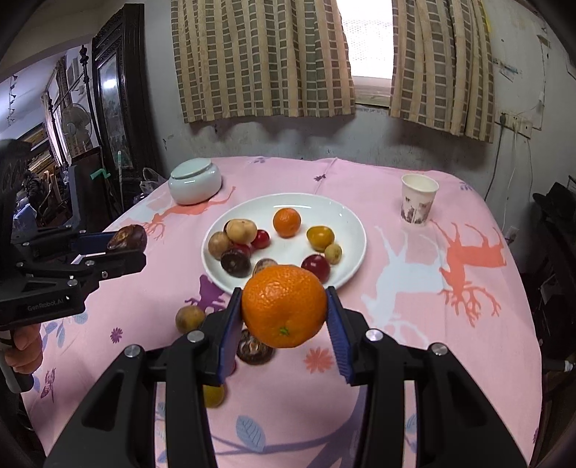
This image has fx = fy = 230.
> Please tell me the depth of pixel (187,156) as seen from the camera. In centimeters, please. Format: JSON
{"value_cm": 133.2}
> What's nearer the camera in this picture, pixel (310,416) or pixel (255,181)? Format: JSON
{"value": "pixel (310,416)"}
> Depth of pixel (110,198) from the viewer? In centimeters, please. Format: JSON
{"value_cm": 146.1}
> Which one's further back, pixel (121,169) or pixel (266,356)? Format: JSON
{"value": "pixel (121,169)"}
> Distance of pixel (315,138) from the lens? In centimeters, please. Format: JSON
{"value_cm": 101.8}
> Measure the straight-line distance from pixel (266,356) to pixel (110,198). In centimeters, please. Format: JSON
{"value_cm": 198.2}
